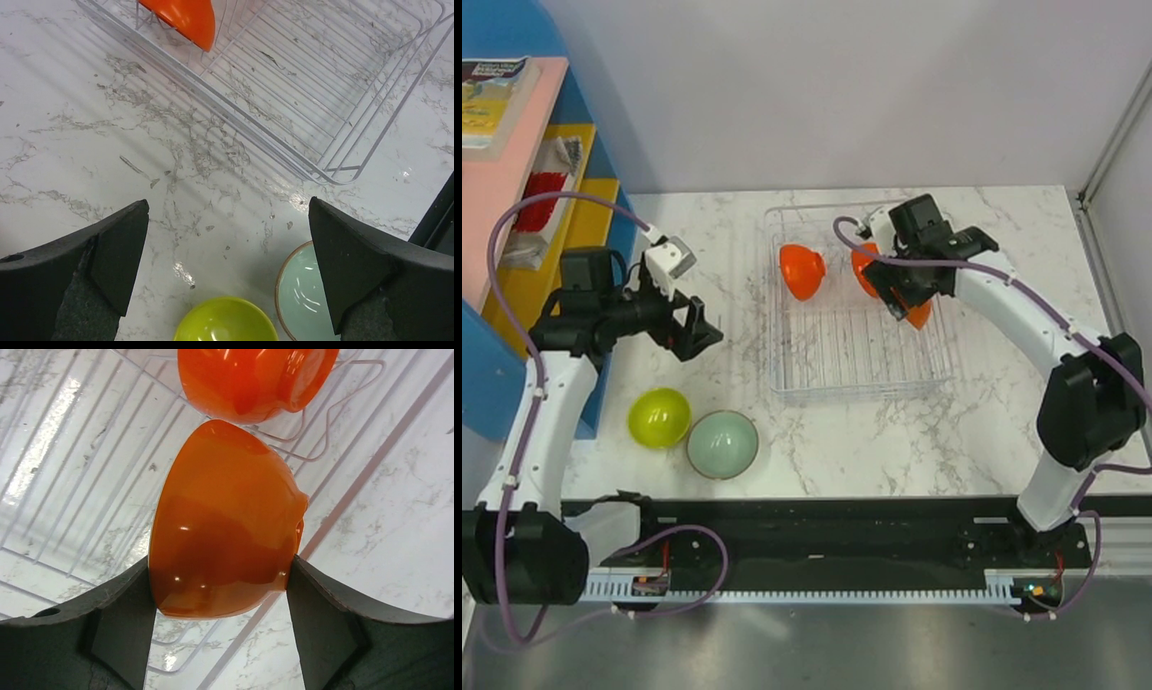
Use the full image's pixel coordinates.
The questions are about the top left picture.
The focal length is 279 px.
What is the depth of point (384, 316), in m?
0.076
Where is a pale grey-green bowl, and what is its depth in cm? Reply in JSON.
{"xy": [306, 298], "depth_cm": 32.4}
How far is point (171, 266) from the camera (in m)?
0.341
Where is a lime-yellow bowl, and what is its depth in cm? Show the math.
Location: (226, 320)
Edges: (183, 318), (269, 318)
Apparent size = 269 - 183 = 86 px
Physical size: about 8.8 cm
Distance = focal length * physical size / apparent size = 279 * 8.8 / 86 = 28.5 cm
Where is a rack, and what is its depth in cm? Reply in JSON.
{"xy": [305, 92], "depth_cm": 40.0}
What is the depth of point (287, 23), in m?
0.420
